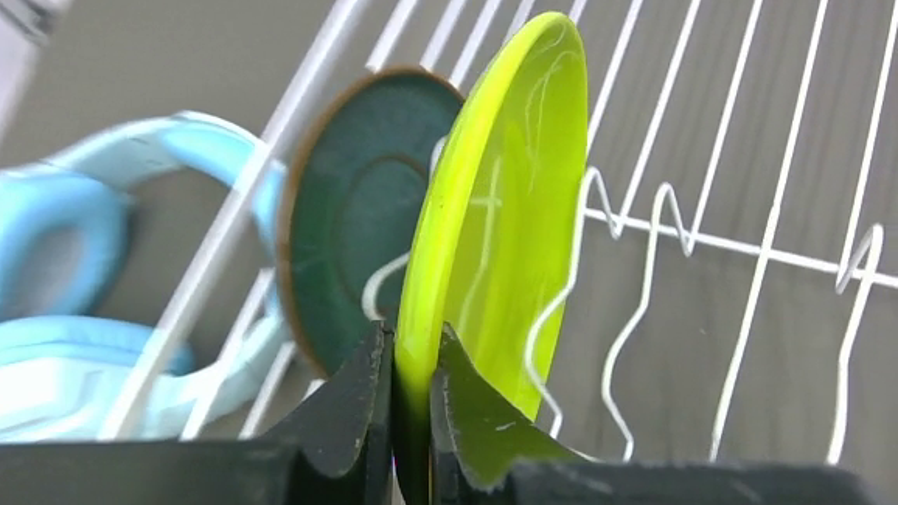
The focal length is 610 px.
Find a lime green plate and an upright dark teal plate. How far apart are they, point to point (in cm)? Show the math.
Lime green plate: at (502, 196), depth ≈ 18.0 cm
Upright dark teal plate: at (348, 236), depth ≈ 24.7 cm
Difference in the image plane ≈ 5.3 cm
Depth difference = 24.7 − 18.0 = 6.7 cm
Straight-line distance = √(difference in the image plane² + depth difference²) = √(5.3² + 6.7²) = 8.5 cm
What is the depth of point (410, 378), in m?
0.106
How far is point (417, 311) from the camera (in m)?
0.106
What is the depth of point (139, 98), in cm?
44.3
